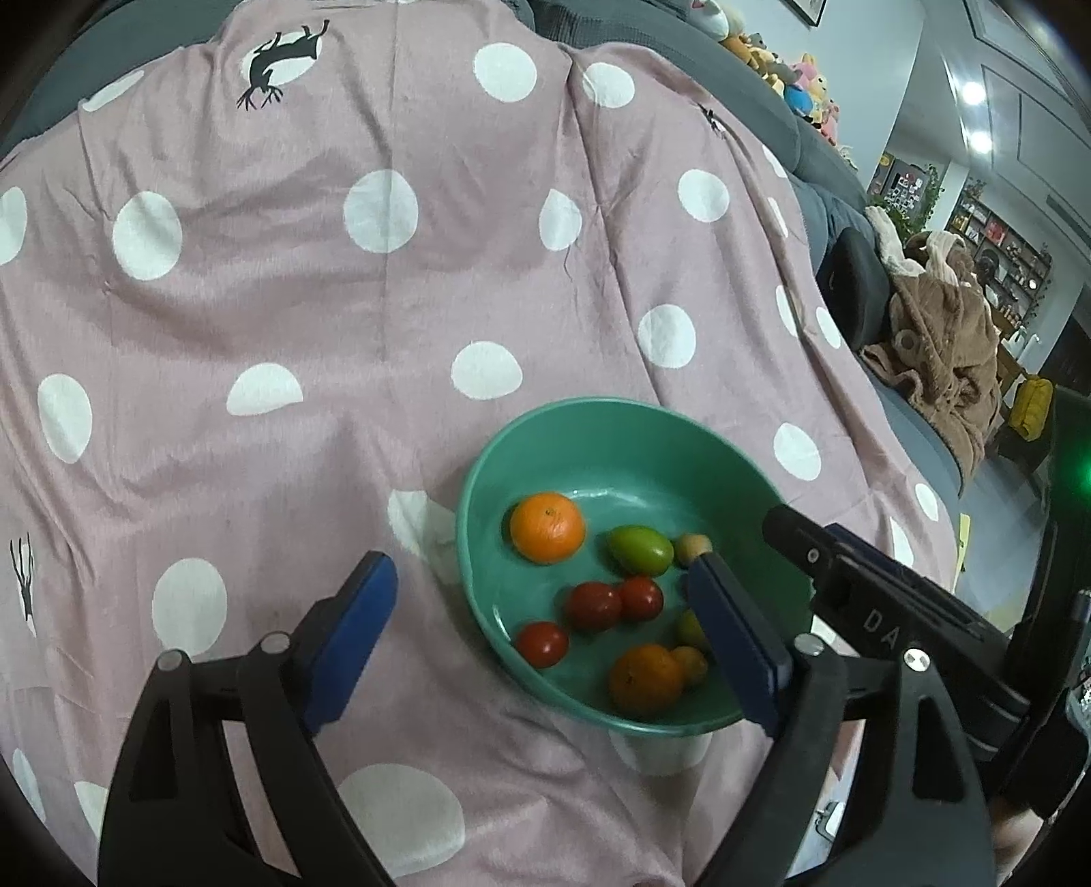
**please estimate depth for the green bowl
Report lengths in cm. Leave out the unit.**
29.8

**2 centimeters wide hole, the orange fruit at (547,525) pass or not
Yes or no?**
no

**How far into the scene is the pink polka-dot cloth, counting from the camera? Report lengths in cm. Leave out the unit.**
26.6

